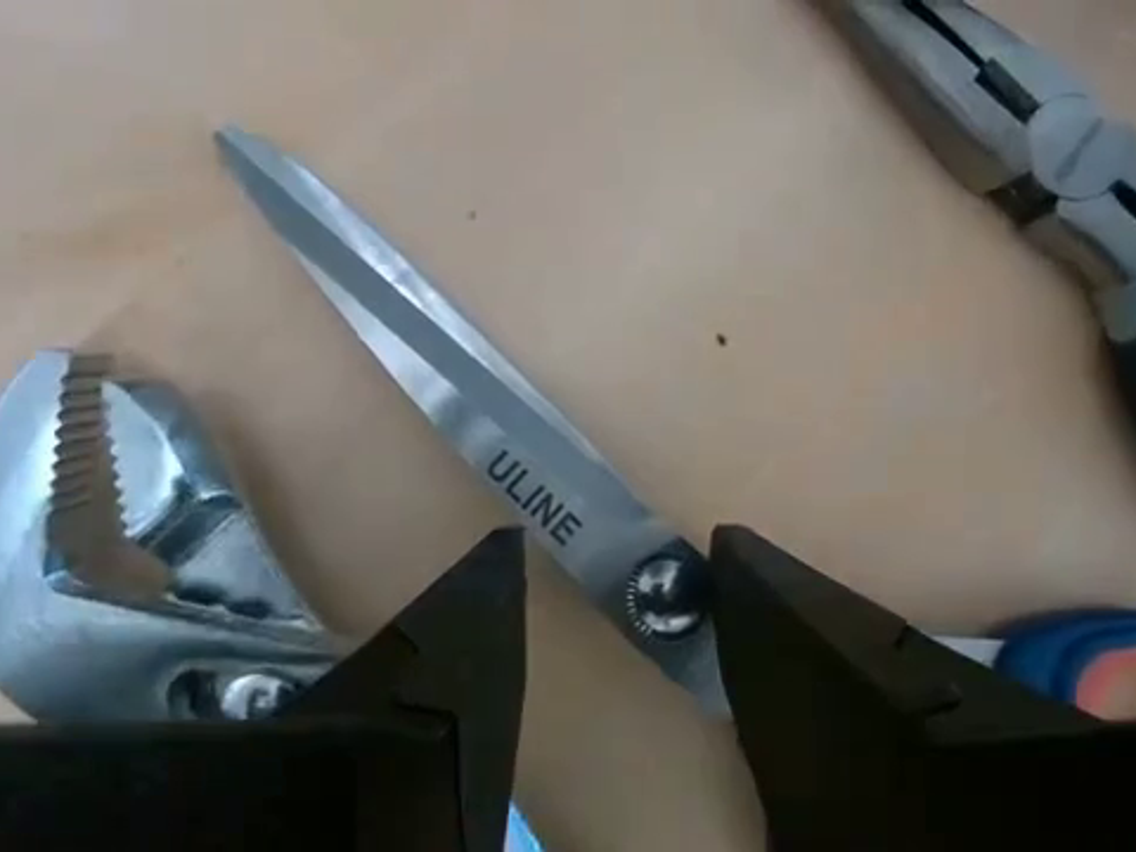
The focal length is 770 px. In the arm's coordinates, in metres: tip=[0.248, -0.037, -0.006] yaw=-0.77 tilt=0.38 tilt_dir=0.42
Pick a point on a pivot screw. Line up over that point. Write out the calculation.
Pivot screw: pixel (666, 592)
Going straight down, the gripper lands at: (623, 566)
Offset right in the image ≈ 0.006 m
Offset up in the image ≈ -0.004 m
Image right, in the arm's axes = (cos(yaw), sin(yaw)) = (cos(-0.77), sin(-0.77)) = (0.718, -0.696)
Image up, in the arm's axes = (-sin(yaw), cos(yaw)) = (0.696, 0.718)
Move = offset right · image right + offset up · image up = 0.006 · (0.718, -0.696) + (-0.004) · (0.696, 0.718) = (0.002, -0.007) m
Goal = tip + move = (0.248, -0.037) + (0.002, -0.007) = (0.250, -0.044) m
Length of the move = √(0.002² + (-0.007)²) = 0.007 m
Lined up before the move (within 0.02 m)? 0.007 < 0.02, so yes
